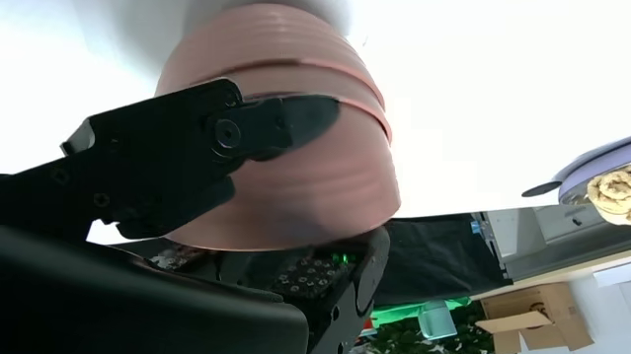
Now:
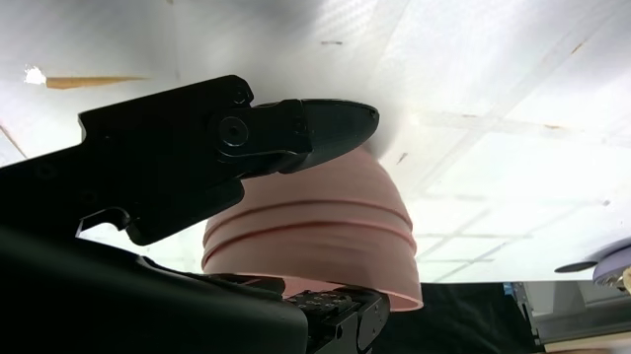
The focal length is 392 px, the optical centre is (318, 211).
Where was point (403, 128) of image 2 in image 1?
[363, 3]
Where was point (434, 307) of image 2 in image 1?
[406, 250]
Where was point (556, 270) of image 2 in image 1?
[523, 194]
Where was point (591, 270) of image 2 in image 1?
[556, 191]
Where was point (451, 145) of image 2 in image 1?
[417, 29]
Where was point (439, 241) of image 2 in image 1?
[409, 164]
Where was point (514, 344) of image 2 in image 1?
[484, 280]
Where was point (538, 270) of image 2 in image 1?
[506, 197]
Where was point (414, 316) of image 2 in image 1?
[391, 260]
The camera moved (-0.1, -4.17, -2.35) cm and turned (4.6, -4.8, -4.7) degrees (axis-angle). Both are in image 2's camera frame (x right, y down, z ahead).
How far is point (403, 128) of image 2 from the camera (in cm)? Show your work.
Same point in image 1: (363, 3)
Lens distortion: small
Without the rotation = (363, 3) rotated by (-4.6, 4.8, 4.7) degrees = (410, 45)
Parallax in y = 45 − 128 = -83 px
Pixels from centre = 45 − 211 = -166 px
Depth = (focal length × move down − pixels from centre × move ahead) ÷ parallax = (392 × (-4.17) − (-166) × (-2.35)) ÷ (-83) = (-1634.64 − 390.1) ÷ (-83) = -2024.74 ÷ (-83) = 24.4 cm
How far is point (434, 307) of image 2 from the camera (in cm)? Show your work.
Same point in image 1: (406, 250)
Lens distortion: small
Without the rotation = (406, 250) rotated by (-4.6, 4.8, 4.7) degrees = (438, 292)
Parallax in y = 292 − 307 = -15 px
Pixels from centre = 292 − 211 = 81 px
Depth = (focal length × move down − pixels from centre × move ahead) ÷ parallax = (392 × (-4.17) − 81 × (-2.35)) ÷ (-15) = (-1634.64 − (-190.35)) ÷ (-15) = -1444.29 ÷ (-15) = 96.3 cm
